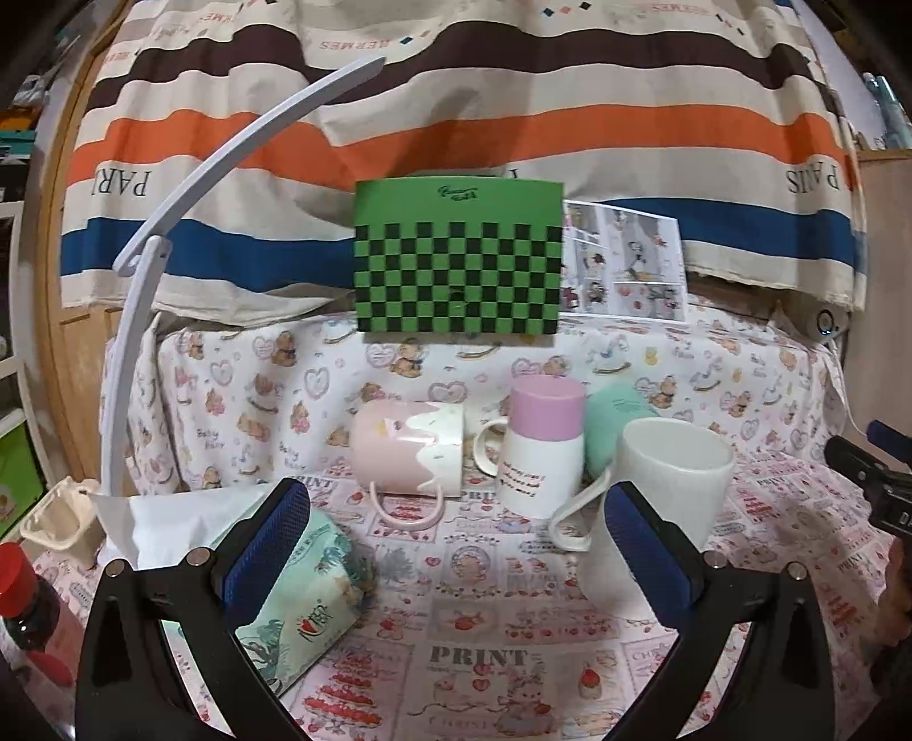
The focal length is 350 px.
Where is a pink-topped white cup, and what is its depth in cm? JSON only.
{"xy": [540, 464], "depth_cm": 26.5}
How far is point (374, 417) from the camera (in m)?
0.282
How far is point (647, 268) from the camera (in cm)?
39.9
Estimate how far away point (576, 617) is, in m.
0.173
